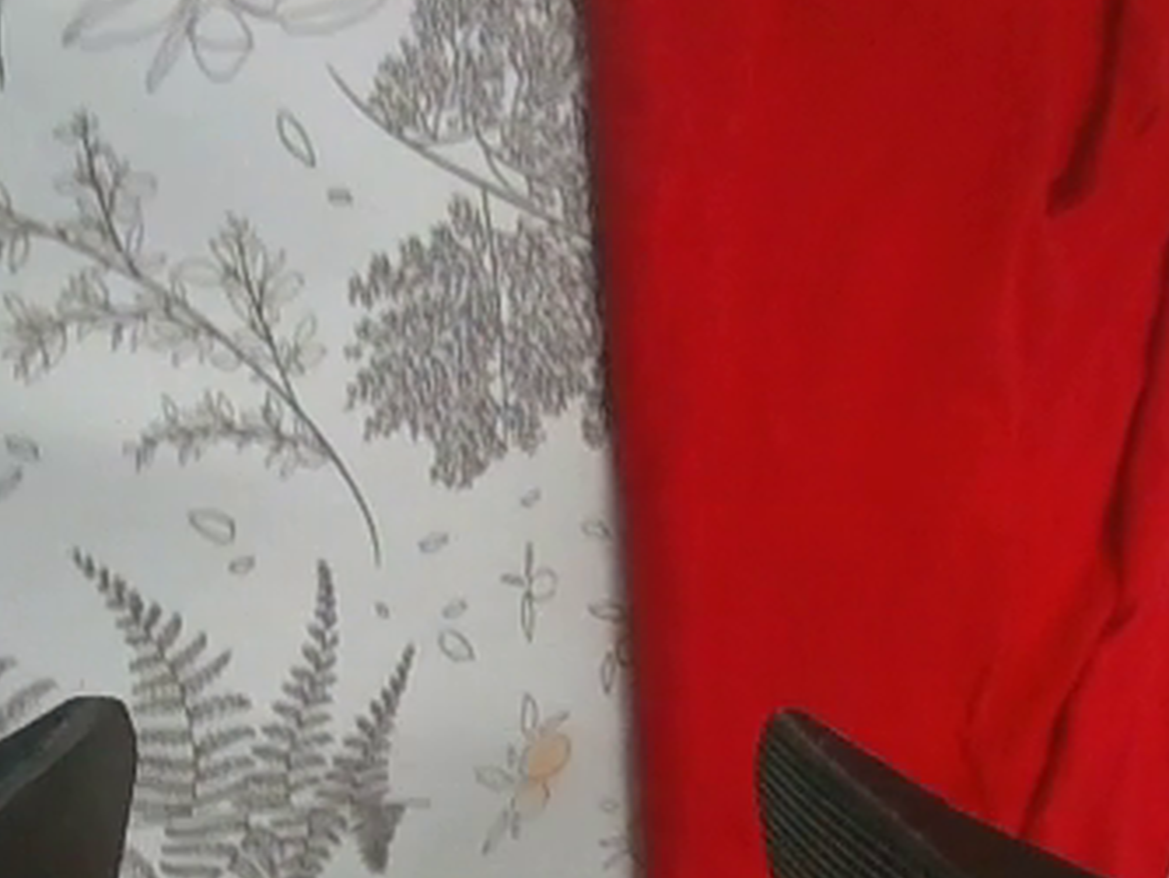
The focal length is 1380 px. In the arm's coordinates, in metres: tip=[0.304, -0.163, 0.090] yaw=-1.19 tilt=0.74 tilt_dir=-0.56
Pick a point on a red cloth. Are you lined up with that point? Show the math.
Red cloth: pixel (1006, 33)
Going straight down, the gripper lands at: (136, 507)
Offset right in the image: about 0.177 m
Offset up in the image: about 0.058 m
Image right, in the arm's axes = (cos(yaw), sin(yaw)) = (cos(-1.19), sin(-1.19)) = (0.372, -0.928)
Image up, in the arm's axes = (-sin(yaw), cos(yaw)) = (0.928, 0.372)
Move = offset right * image right + offset up * image up = 0.177 * (0.372, -0.928) + 0.058 * (0.928, 0.372) = (0.120, -0.143) m
Target = tip + move = (0.304, -0.163) + (0.120, -0.143) = (0.424, -0.306) m
Distance to move = sqrt(0.120^2 + (-0.143)^2) = 0.187 m
Lined up (within 0.02 m)? 0.187 >= 0.02, so no
